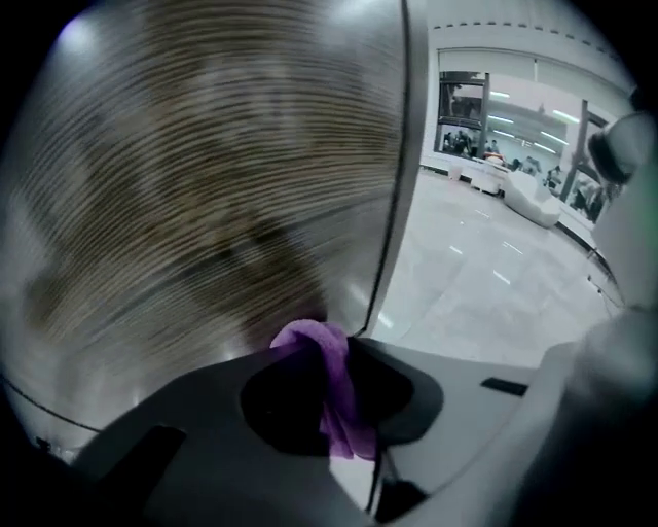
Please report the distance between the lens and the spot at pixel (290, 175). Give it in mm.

48 millimeters

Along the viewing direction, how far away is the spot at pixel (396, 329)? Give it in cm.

39.5 centimeters

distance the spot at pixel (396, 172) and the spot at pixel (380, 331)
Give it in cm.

41.4 centimeters

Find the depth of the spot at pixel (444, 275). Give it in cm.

52.6 centimeters

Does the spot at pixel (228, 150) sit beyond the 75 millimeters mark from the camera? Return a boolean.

false

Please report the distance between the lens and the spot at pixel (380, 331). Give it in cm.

39.6 centimeters

